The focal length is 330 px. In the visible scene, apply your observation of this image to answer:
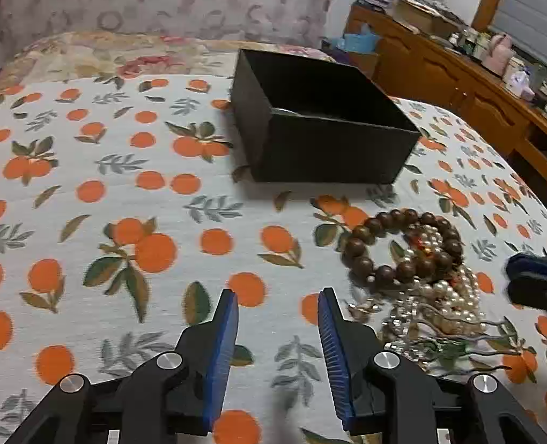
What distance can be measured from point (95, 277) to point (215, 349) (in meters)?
0.103

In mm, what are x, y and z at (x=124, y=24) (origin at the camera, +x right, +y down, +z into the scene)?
(-910, -1190, 1592)

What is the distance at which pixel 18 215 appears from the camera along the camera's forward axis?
16.4 cm

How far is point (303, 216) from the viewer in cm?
22.3

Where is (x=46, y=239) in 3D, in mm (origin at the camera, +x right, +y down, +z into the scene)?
(-133, 11, 161)

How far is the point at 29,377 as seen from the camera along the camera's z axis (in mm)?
109

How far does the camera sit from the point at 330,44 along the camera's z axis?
6.094 ft

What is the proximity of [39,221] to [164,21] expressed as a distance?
2017 millimetres

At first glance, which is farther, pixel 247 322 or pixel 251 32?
pixel 251 32

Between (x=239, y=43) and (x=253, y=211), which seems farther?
(x=239, y=43)

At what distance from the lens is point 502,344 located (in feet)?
0.594

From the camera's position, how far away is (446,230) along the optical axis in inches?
8.41

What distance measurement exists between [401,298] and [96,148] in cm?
24.3

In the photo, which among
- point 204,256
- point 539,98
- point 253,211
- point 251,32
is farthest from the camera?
point 251,32

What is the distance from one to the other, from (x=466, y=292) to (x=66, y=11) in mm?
2207

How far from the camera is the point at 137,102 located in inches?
11.02

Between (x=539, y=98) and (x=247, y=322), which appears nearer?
(x=247, y=322)

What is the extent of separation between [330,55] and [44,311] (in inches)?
62.22

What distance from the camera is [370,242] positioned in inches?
8.72

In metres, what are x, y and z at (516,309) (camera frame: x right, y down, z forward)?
(0.196, 0.072, 0.207)

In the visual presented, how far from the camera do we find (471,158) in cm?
37.4

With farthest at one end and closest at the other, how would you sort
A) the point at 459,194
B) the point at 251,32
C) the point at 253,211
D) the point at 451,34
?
the point at 251,32
the point at 451,34
the point at 459,194
the point at 253,211

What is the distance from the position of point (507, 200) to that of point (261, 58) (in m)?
0.322
